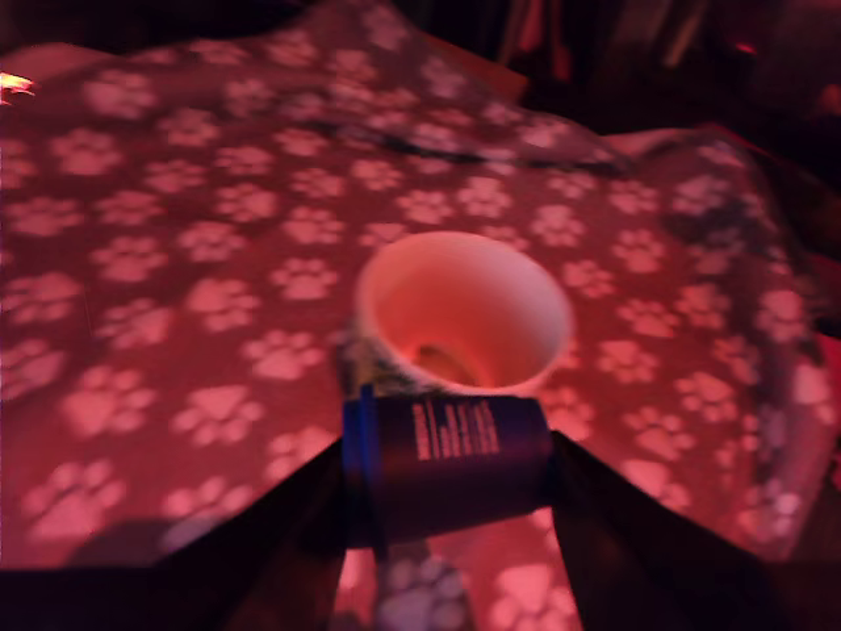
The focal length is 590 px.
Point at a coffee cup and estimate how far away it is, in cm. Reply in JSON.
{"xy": [463, 312], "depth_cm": 27.4}
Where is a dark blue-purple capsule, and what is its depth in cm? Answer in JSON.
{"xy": [447, 463], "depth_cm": 11.0}
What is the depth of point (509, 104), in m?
0.42
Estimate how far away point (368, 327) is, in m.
0.21
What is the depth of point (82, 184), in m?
0.34
